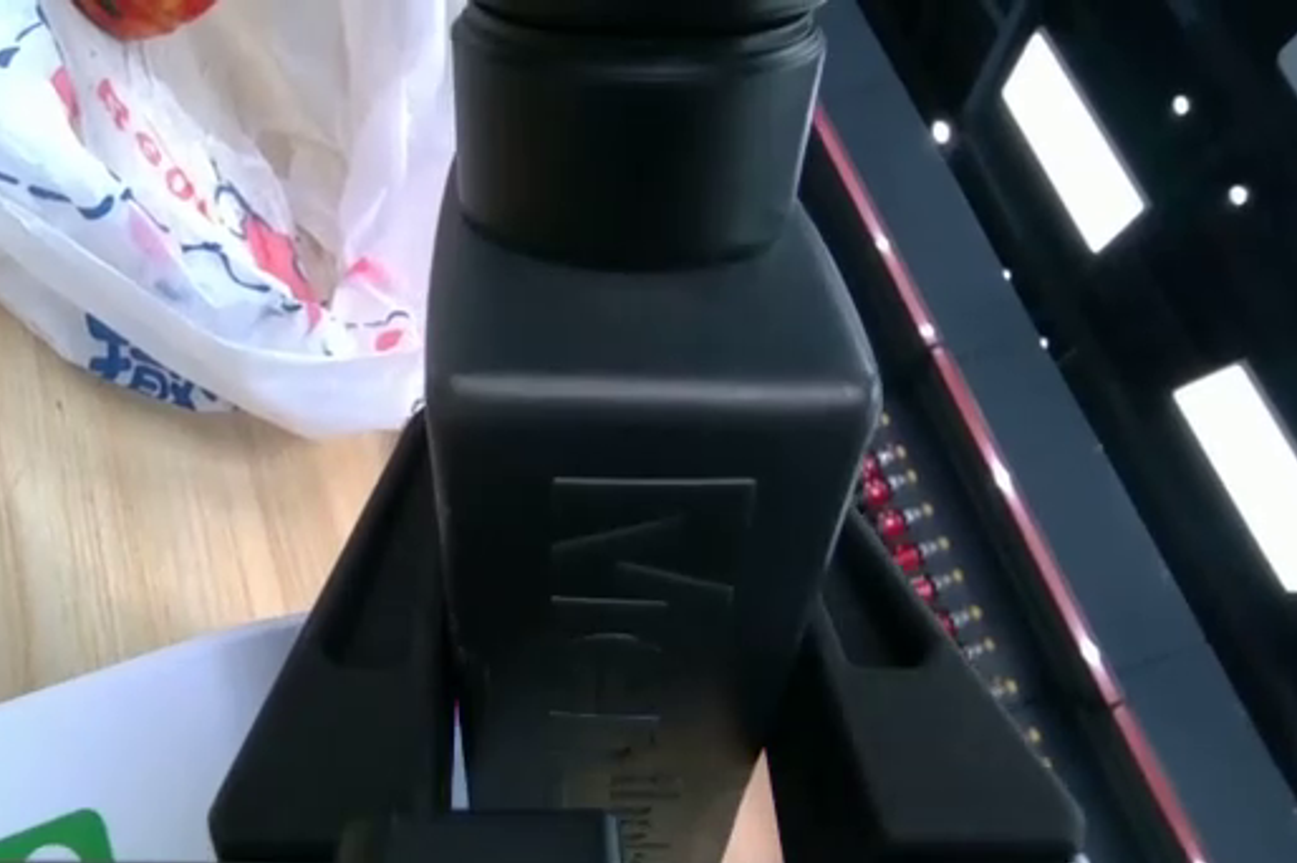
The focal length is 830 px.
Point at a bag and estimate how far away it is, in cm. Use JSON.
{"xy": [195, 160], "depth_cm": 29.6}
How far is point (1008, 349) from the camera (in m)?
2.020
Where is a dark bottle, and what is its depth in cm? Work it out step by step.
Location: (654, 405)
Edges: (430, 434), (869, 434)
Size in pixels = 869 − 430 = 439 px
True size ≈ 3.2 cm
Depth = focal length × true size / size in pixels = 830 × 3.2 / 439 = 6.1 cm
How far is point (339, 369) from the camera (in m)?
0.235
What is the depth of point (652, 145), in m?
0.061
